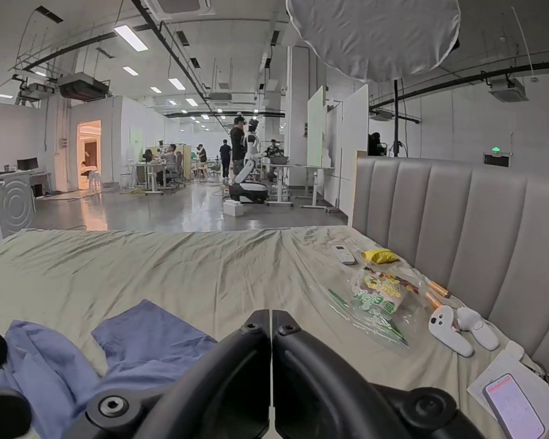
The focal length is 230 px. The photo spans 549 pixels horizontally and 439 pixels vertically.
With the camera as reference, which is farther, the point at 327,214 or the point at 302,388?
the point at 327,214

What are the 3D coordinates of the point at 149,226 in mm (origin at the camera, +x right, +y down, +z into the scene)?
(-1671, 102, 2746)

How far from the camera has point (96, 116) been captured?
5.25 meters

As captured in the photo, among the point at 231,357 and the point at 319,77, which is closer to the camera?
the point at 231,357

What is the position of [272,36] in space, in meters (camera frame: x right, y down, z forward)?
(-0.037, -5.287, 5.170)

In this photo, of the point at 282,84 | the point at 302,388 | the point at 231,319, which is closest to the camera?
the point at 302,388

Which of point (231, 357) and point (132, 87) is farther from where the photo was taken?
point (132, 87)

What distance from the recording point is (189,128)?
265.00 inches

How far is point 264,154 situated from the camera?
158.52 inches

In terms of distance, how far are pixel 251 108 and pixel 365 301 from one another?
7.89 meters

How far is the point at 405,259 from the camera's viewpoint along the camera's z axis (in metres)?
0.69

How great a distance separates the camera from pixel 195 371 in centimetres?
6.1

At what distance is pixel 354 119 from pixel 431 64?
6.996ft

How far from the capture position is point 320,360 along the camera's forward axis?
0.220 ft

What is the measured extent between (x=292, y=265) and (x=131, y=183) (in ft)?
22.76

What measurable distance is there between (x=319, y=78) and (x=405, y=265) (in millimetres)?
6393

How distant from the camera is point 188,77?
5.91 metres

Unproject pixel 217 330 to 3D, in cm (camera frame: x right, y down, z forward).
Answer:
(-11.2, 22.0, 40.6)

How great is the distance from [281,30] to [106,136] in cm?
613.1

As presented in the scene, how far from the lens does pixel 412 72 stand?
0.83m

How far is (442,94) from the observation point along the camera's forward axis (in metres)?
5.31

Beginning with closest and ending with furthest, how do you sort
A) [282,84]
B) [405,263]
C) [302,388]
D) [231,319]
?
[302,388]
[231,319]
[405,263]
[282,84]

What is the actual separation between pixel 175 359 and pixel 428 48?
1.40 m
